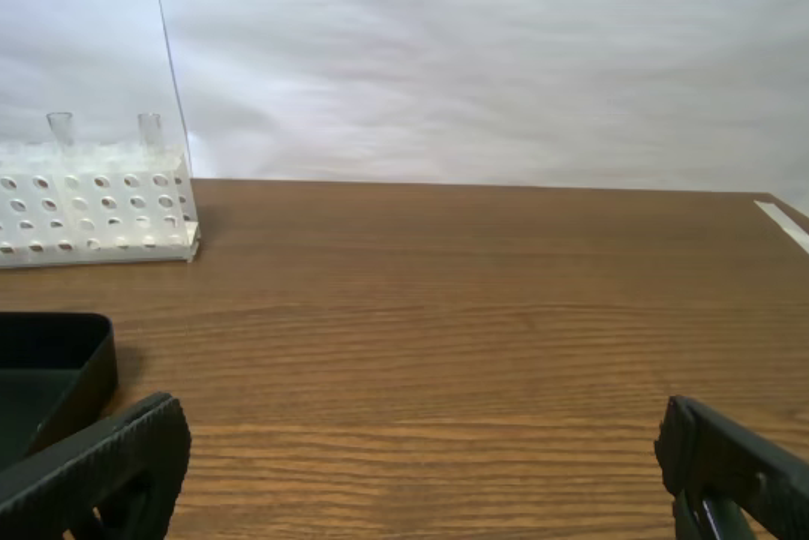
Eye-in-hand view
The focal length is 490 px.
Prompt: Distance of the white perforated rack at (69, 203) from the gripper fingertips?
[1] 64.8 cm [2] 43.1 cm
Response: 2

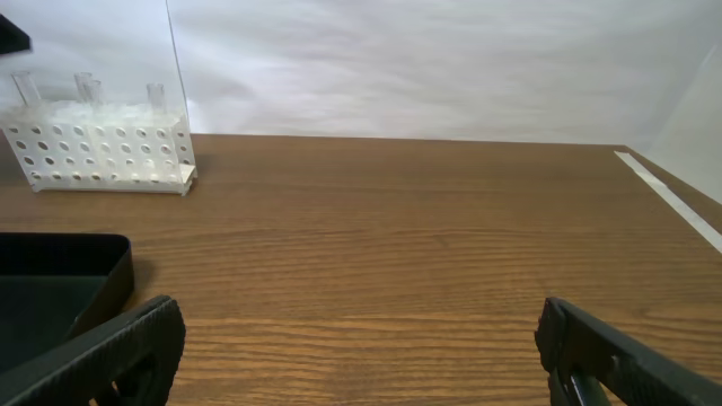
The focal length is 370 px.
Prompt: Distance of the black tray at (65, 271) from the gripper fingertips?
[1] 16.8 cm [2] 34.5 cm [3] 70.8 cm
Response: 2

